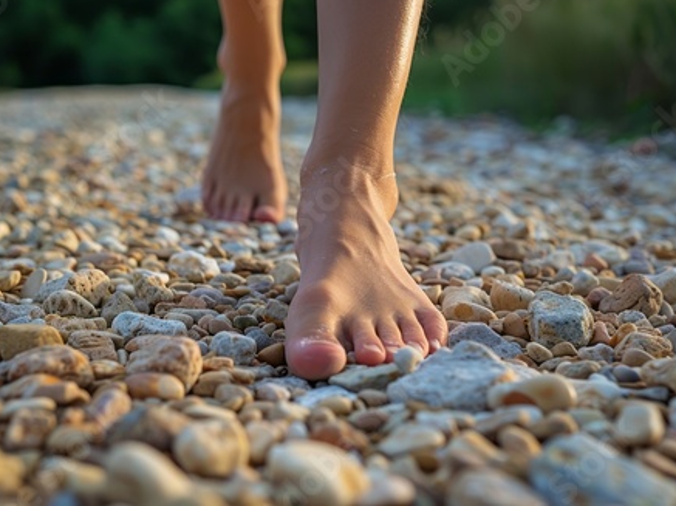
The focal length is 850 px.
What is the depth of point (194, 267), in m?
0.635
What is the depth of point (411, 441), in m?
0.339
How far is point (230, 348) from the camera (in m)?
0.460
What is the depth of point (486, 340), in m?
0.480
